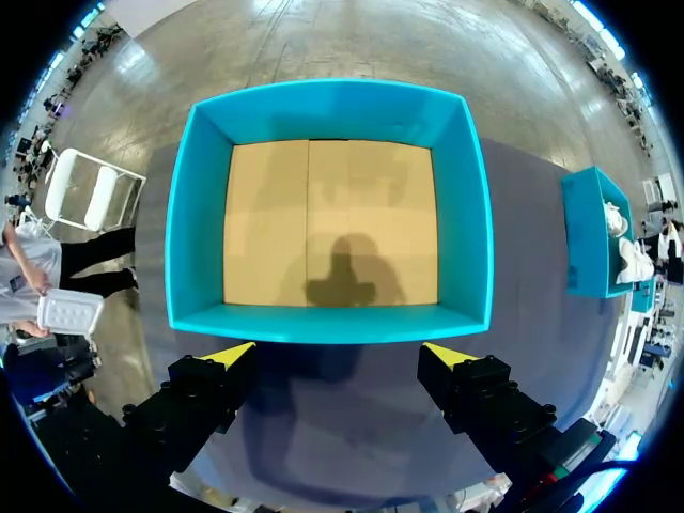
Would the spot at (357, 223) be more than 70 cm from the camera in this shot? Return a boolean. false
Where along the depth axis is the spot at (266, 79), counting from the camera? 34.5 cm, roughly.
Between the spot at (266, 79) and the spot at (300, 315), how far is it? About 47.2 cm.
Let me know the depth of the spot at (398, 357). About 34.7 cm.
How far away does the spot at (300, 315) sit from the point where this was shot? Estimated at 28.7 cm.
